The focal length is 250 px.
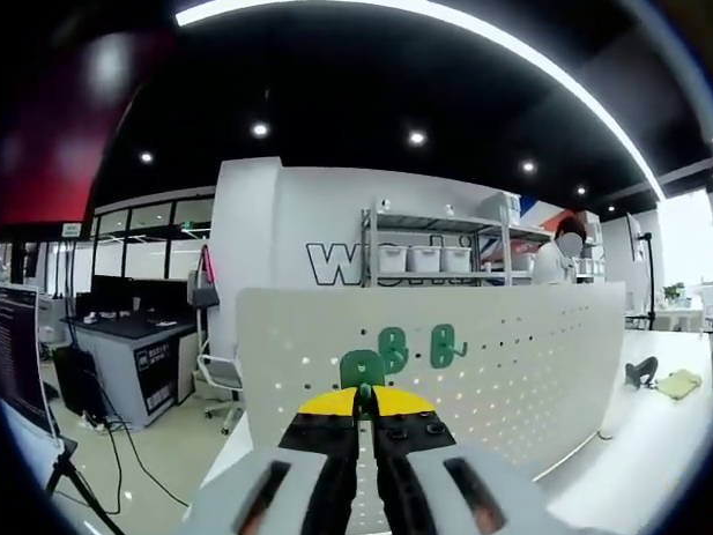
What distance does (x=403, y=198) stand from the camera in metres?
2.845

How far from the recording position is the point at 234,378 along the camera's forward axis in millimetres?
1515

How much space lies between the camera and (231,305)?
7.209ft

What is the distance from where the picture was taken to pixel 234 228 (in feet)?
7.484

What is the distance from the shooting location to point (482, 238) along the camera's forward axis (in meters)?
2.907

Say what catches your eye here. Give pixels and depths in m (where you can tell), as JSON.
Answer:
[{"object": "yellow-green cloth", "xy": [678, 384]}, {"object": "white table", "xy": [643, 453]}, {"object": "white perforated mounting plate", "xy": [504, 361], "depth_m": 0.226}]

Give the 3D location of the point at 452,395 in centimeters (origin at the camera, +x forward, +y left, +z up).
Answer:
(21.5, -10.0, -13.3)

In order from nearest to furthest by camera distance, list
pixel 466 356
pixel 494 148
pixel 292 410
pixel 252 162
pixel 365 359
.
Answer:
1. pixel 365 359
2. pixel 292 410
3. pixel 466 356
4. pixel 252 162
5. pixel 494 148

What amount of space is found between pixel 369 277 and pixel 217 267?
159.7 cm

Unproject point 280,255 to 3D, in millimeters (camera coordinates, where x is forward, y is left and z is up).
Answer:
(2598, 838, 129)

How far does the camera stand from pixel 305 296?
0.207 meters

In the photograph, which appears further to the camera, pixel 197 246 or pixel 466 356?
pixel 197 246

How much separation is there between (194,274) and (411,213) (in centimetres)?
220.7

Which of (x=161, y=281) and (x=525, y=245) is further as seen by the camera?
(x=525, y=245)

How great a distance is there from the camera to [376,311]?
0.698ft

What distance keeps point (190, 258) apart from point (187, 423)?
2256mm

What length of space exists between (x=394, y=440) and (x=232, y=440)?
590 millimetres

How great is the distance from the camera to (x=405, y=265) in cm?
220.0
